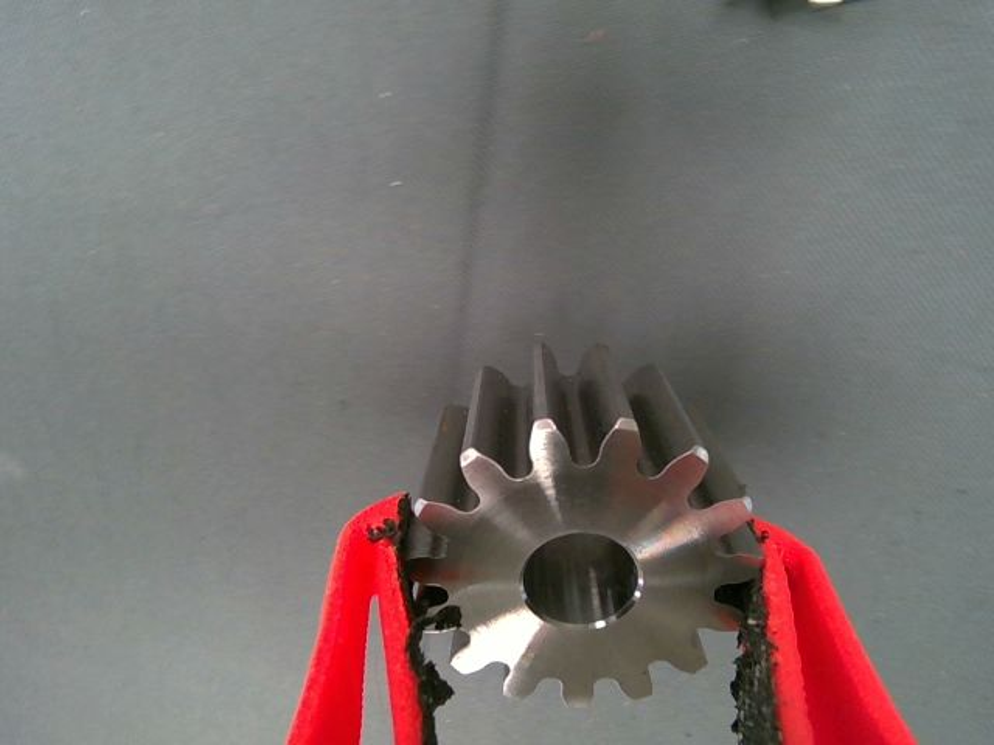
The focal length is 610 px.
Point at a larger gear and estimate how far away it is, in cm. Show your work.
Pixel: (580, 544)
Edges: (507, 380), (652, 691)
Apparent size = sqrt((652 - 507)**2 + (691 - 380)**2) = 343 px
Real size ~ 5.2 cm
Distance from the camera = focal length * real size / apparent size = 610 * 5.2 / 343 = 9.2 cm
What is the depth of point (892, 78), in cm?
12.1
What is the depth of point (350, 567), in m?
0.076
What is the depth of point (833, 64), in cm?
12.1
